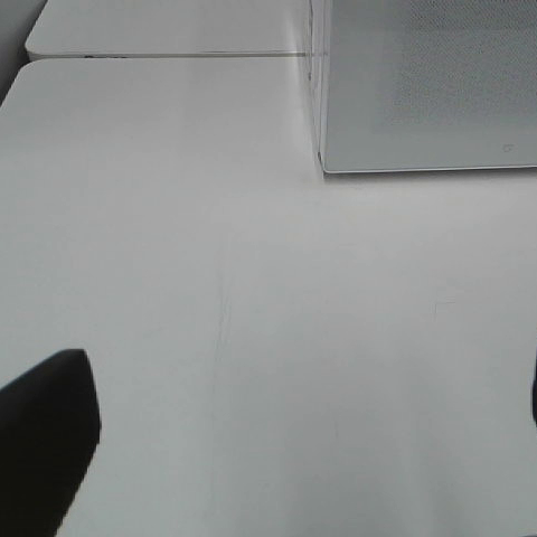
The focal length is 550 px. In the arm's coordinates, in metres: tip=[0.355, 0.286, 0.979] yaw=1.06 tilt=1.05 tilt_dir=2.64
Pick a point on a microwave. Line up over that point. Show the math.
Microwave: at (500, 84)
Where the gripper would land: below the picture
Error right in the picture: about 0.160 m
Error up in the picture: about 0.357 m
Picture right, in the arm's axes = (cos(yaw), sin(yaw)) = (cos(1.06), sin(1.06)) = (0.489, 0.872)
Picture up, in the arm's axes = (-sin(yaw), cos(yaw)) = (-0.872, 0.489)
Move = error right * picture right + error up * picture up = 0.160 * (0.489, 0.872) + 0.357 * (-0.872, 0.489) = (-0.233, 0.314) m
Goal = tip + move = (0.355, 0.286) + (-0.233, 0.314) = (0.122, 0.600) m
Length of the move = sqrt((-0.233)^2 + 0.314^2) = 0.391 m
Lined up to begin with (within 0.02 m)? 0.391 >= 0.02, so no
